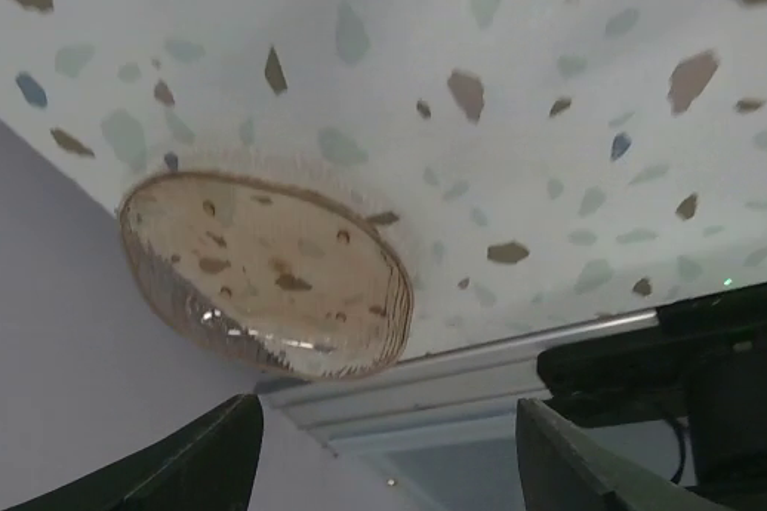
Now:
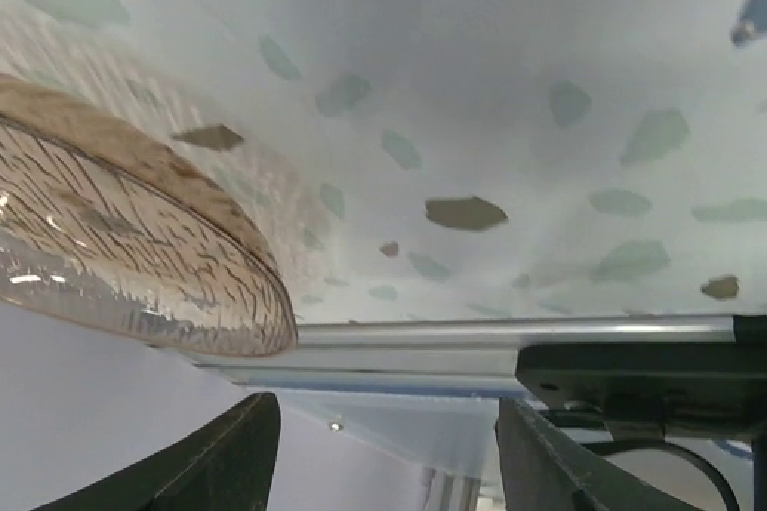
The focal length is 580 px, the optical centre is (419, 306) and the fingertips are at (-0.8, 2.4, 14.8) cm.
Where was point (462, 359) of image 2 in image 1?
[499, 377]
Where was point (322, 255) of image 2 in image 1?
[422, 294]
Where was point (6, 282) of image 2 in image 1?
[218, 335]
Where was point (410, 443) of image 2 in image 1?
[449, 501]
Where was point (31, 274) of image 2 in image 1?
[236, 330]
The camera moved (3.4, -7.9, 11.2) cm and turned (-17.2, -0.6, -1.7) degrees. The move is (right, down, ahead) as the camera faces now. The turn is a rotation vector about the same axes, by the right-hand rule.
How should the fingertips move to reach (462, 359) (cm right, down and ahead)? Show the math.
Same point in image 1: (499, 377)
Lens distortion: small
Without the rotation = (499, 377) rotated by (17.2, 0.6, 1.7) degrees = (506, 204)
Shift in y = 204 - 359 = -155 px
Pixels from centre = 204 - 306 = -102 px
Depth = (focal length * move down - pixels from centre * move ahead) / shift = (580 * (-7.9) - (-102) * 11.2) / (-155) = (-4582 - (-1142.4)) / (-155) = -3439.6 / (-155) = 22.2 cm
Right of the camera = (x - centre x) * depth / focal length = (462 - 419) * 22.2 / 580 = 1.6 cm
Down from the camera = (y - centre y) * depth / focal length = (359 - 306) * 22.2 / 580 = 2.0 cm
From the fingertips = (right, down, depth) - fingertips = (1.6, 2.0, 22.2) - (-0.8, 2.4, 14.8) = (2.4, -0.4, 7.4) cm
Between the fingers? no
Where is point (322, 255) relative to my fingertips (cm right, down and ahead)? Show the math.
Same point in image 1: (422, 294)
Lens distortion: small
Without the rotation = (422, 294) rotated by (17.2, 0.6, 1.7) degrees = (432, 113)
Shift in y = 113 - 255 = -142 px
Pixels from centre = 113 - 306 = -193 px
Depth = (focal length * move down - pixels from centre * move ahead) / shift = (580 * (-7.9) - (-193) * 11.2) / (-142) = (-4582 - (-2161.6)) / (-142) = -2420.4 / (-142) = 17.0 cm
Right of the camera = (x - centre x) * depth / focal length = (322 - 419) * 17.0 / 580 = -2.8 cm
Down from the camera = (y - centre y) * depth / focal length = (255 - 306) * 17.0 / 580 = -1.5 cm
From the fingertips = (right, down, depth) - fingertips = (-2.8, -1.5, 17.0) - (-0.8, 2.4, 14.8) = (-2.0, -3.9, 2.2) cm
Between the fingers? no
